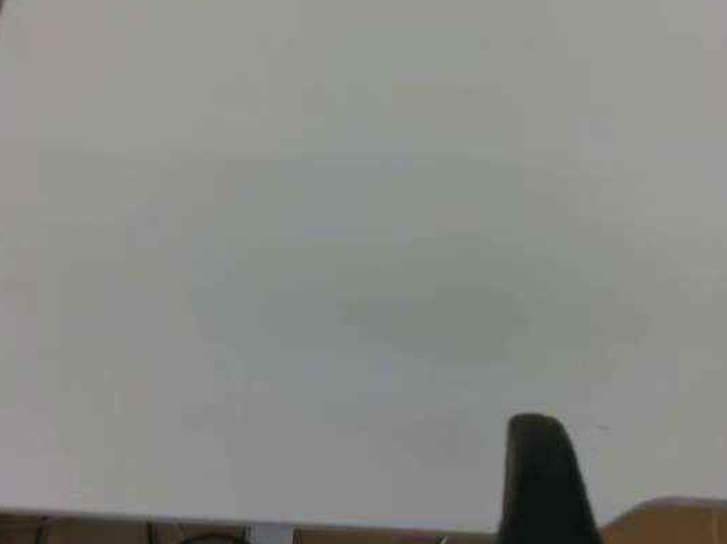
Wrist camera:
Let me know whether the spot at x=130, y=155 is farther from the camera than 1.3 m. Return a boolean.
false
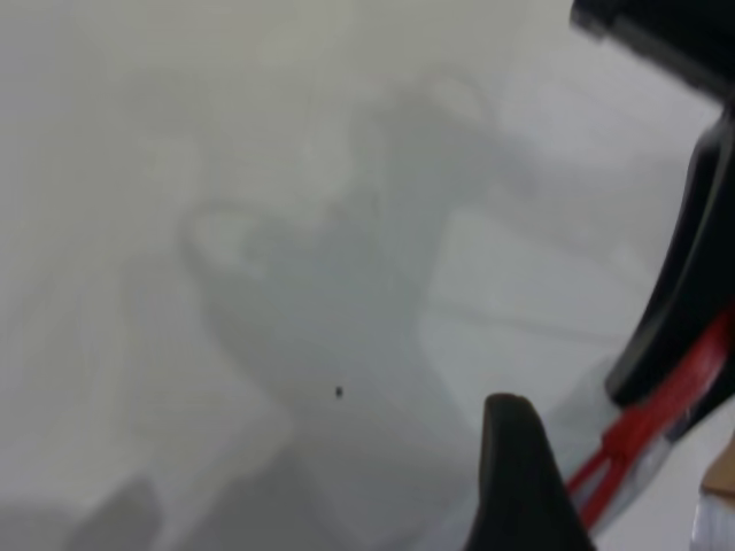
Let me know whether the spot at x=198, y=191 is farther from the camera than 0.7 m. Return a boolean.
false
